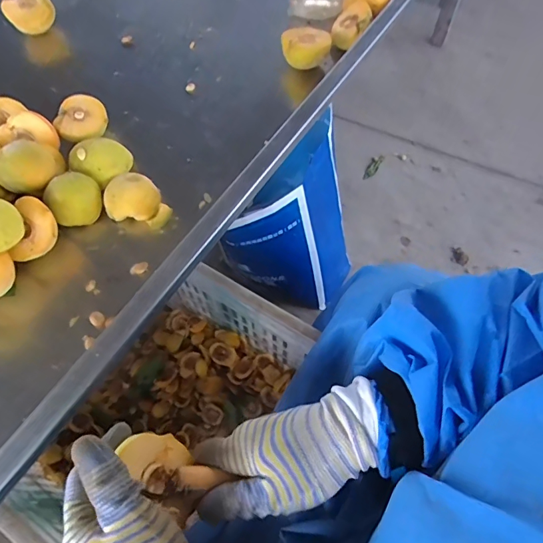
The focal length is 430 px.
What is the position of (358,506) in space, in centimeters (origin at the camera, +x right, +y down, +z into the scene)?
(7.2, 19.5, 35.3)

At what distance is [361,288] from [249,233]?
0.216 meters

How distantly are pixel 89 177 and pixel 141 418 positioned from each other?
400 mm

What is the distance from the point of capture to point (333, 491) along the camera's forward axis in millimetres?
302

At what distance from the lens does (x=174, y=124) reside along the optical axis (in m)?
0.539

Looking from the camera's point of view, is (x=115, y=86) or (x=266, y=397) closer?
(x=115, y=86)

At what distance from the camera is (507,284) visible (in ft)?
1.097

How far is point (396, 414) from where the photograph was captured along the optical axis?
31.7cm

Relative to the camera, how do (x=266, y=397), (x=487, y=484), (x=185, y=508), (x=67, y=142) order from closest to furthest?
(x=487, y=484)
(x=185, y=508)
(x=67, y=142)
(x=266, y=397)

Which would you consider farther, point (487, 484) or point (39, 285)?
point (39, 285)

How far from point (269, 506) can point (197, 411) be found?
1.296 feet

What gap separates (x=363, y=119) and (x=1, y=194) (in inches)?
31.48

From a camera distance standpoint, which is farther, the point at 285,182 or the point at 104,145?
the point at 285,182

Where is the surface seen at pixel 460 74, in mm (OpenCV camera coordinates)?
(481, -500, 1085)

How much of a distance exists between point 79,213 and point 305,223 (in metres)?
0.303

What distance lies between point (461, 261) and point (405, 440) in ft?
2.051

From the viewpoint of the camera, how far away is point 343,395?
1.103 ft

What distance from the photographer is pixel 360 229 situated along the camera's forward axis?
0.896m

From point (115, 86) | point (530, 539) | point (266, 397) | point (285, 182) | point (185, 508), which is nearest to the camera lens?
point (530, 539)

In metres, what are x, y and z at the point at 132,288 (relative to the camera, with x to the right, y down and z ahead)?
(-0.141, 0.017, 0.432)

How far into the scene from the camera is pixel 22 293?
44.2cm

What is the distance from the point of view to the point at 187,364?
2.187 ft

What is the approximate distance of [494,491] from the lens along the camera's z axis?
22.7 centimetres
